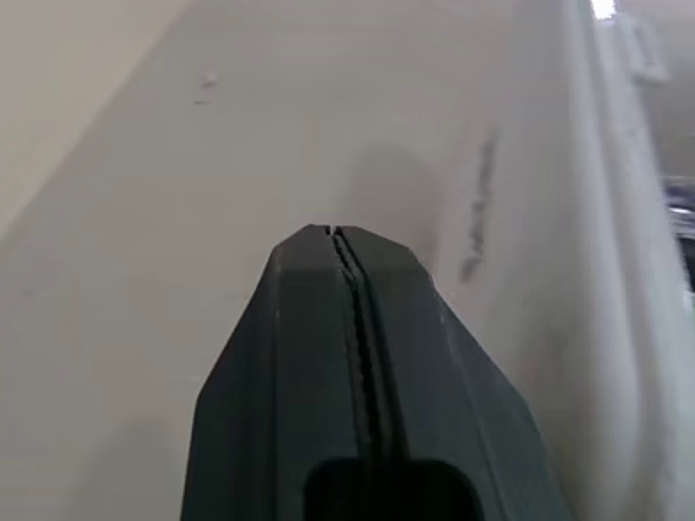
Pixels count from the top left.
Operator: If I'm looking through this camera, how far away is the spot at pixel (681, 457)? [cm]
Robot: 7.5
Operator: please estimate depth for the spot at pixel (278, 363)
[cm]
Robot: 6.7
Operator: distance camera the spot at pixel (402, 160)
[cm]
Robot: 25.7
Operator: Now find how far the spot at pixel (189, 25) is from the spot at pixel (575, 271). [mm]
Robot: 328
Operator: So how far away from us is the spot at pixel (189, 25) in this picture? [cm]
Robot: 37.5
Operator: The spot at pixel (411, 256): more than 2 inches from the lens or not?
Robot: Yes.
